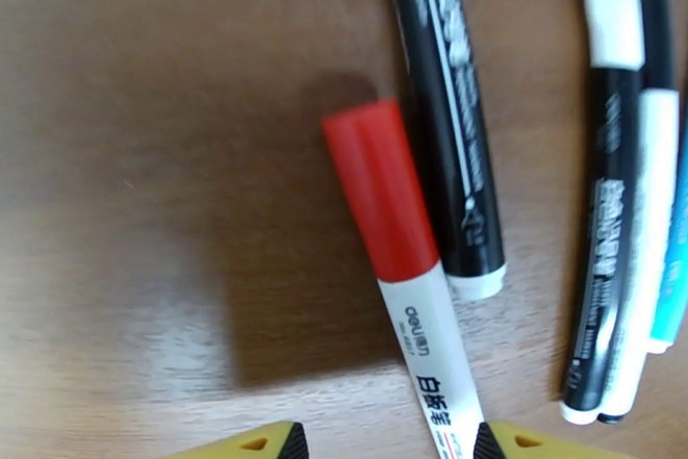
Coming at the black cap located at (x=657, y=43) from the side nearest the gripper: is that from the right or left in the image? left
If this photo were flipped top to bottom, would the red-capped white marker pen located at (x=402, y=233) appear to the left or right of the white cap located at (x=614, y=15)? left
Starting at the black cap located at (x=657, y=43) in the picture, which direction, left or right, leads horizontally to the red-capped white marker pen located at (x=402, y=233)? left
